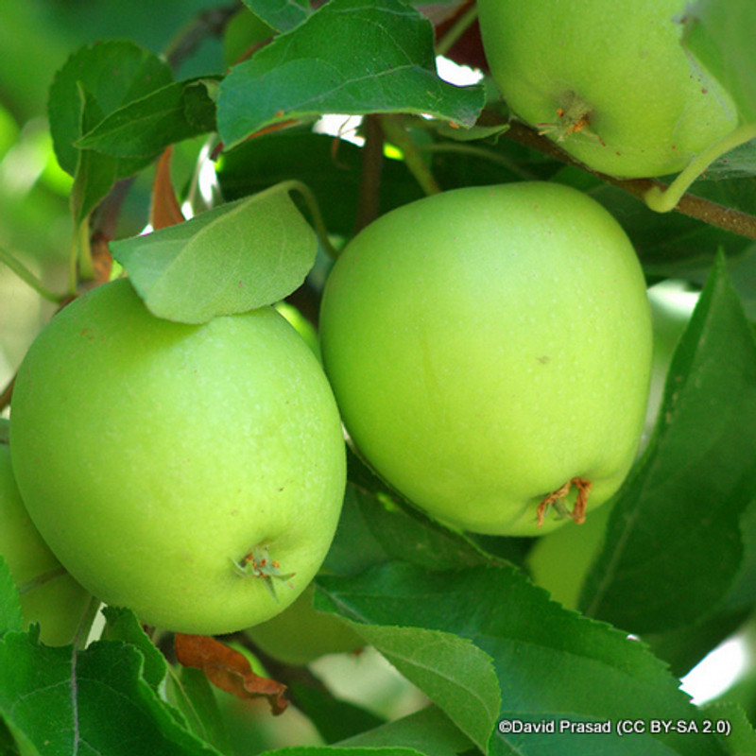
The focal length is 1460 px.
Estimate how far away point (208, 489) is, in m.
0.26
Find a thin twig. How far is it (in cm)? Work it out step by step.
Pixel: (370, 174)
Endpoints: (363, 228), (375, 115)
Span in pixels = √((375 − 363)² + (228 − 115)²) = 114 px
Actual span ≈ 2.5 cm
Distance from the camera = focal length × actual span / span in pixels = 1460 × 2.5 / 114 = 32.0 cm
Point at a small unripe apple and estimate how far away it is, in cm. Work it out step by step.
Pixel: (493, 352)
Endpoints: (448, 194), (541, 531)
Span in pixels = √((541 − 448)² + (531 − 194)²) = 350 px
Actual span ≈ 6.8 cm
Distance from the camera = focal length × actual span / span in pixels = 1460 × 6.8 / 350 = 28.4 cm
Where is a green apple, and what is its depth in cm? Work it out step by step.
Pixel: (178, 458)
Endpoints: (44, 331), (308, 583)
Span in pixels = √((308 − 44)² + (583 − 331)²) = 365 px
Actual span ≈ 6.6 cm
Distance from the camera = focal length × actual span / span in pixels = 1460 × 6.6 / 365 = 26.4 cm
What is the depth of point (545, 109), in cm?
28.1
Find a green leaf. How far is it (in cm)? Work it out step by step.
Pixel: (222, 259)
Endpoints: (131, 282), (315, 234)
Span in pixels = √((315 − 131)² + (282 − 234)²) = 190 px
Actual span ≈ 3.6 cm
Distance from the camera = focal length × actual span / span in pixels = 1460 × 3.6 / 190 = 27.7 cm
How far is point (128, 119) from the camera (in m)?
0.29
